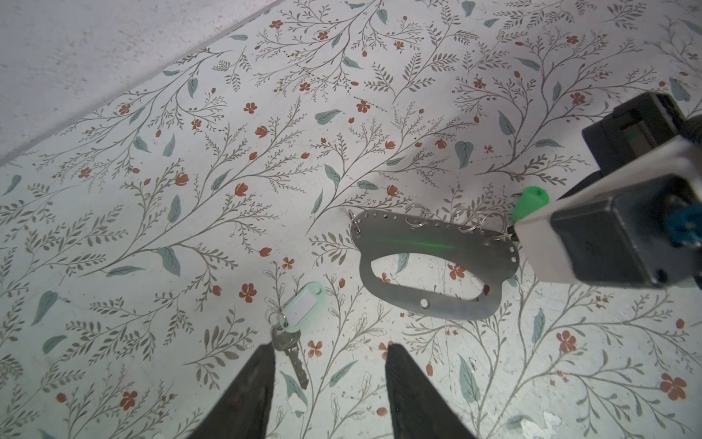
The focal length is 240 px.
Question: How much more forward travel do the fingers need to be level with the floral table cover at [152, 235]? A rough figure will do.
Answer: 17 cm

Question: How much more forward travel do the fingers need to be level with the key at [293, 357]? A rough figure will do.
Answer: 8 cm

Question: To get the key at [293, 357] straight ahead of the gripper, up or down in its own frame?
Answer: down

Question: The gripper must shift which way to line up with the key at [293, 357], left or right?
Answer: left

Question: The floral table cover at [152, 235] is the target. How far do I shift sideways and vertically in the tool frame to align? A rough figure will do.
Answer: 19 cm to the left, 5 cm down

